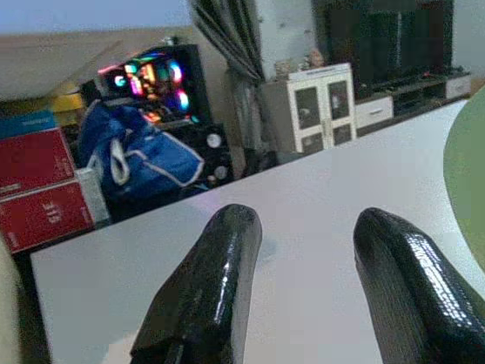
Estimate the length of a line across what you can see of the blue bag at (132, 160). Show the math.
Actual size ≈ 24.7 cm
Opposite edges: (82, 124), (173, 190)
Size in pixels = √((173 - 82)² + (190 - 124)²) = 112 px
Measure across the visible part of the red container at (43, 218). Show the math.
Actual size ≈ 9.9 cm
Opposite edges: (34, 191), (50, 240)
Size in pixels = √((50 - 34)² + (240 - 191)²) = 52 px
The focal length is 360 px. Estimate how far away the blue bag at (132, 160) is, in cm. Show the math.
Distance = focal length × actual size / size in pixels = 360 × 24.7 / 112 = 79.4 cm
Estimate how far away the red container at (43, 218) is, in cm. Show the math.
Distance = focal length × actual size / size in pixels = 360 × 9.9 / 52 = 68.5 cm
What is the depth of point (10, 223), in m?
0.65
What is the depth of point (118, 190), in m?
0.78
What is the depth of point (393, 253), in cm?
7.3
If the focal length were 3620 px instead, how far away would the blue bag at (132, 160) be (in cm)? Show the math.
Distance = focal length × actual size / size in pixels = 3620 × 24.7 / 112 = 798.3 cm
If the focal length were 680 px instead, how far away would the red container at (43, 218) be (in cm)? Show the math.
Distance = focal length × actual size / size in pixels = 680 × 9.9 / 52 = 129.5 cm
